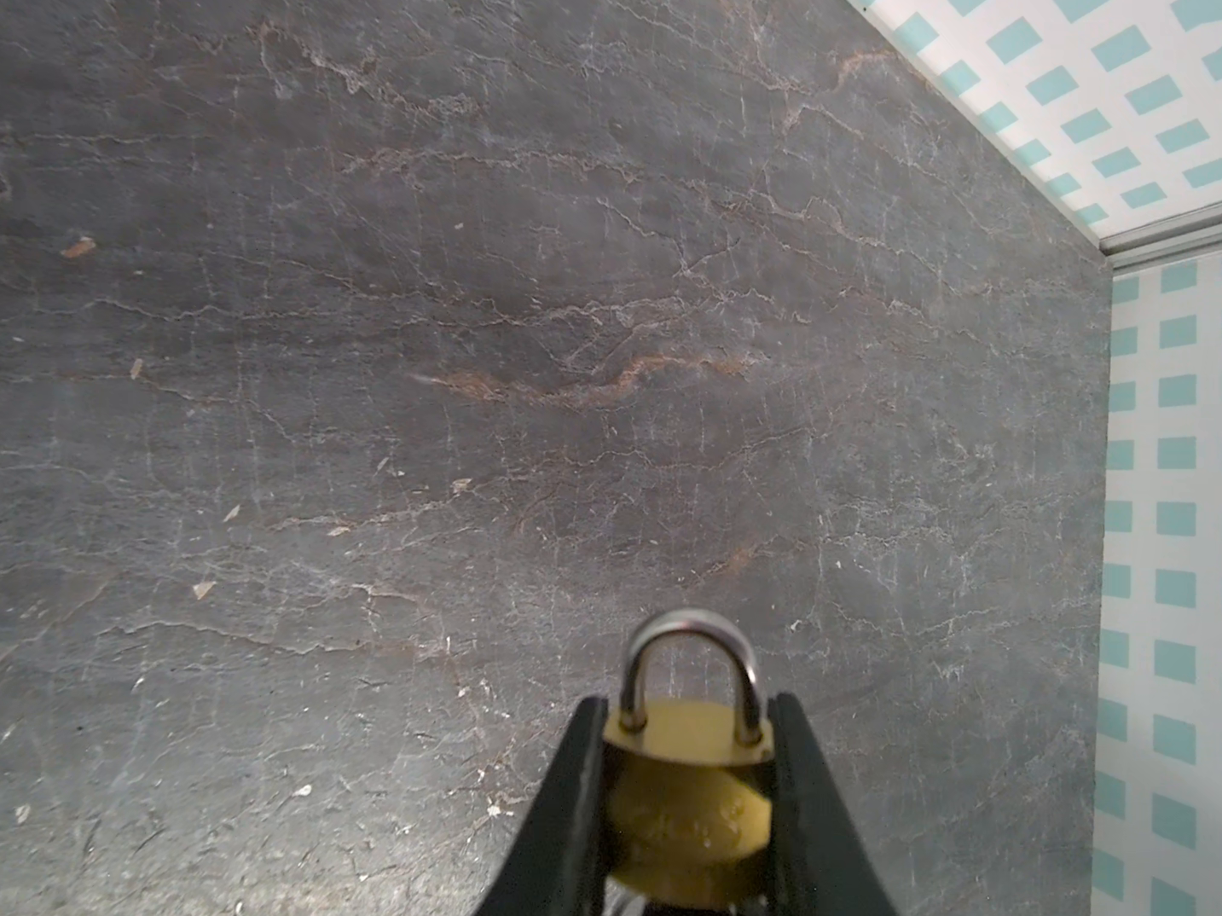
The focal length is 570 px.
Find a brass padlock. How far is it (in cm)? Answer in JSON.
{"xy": [688, 814], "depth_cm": 6.8}
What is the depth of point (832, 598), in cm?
35.0
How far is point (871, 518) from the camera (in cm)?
37.4
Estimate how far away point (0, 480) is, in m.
0.17
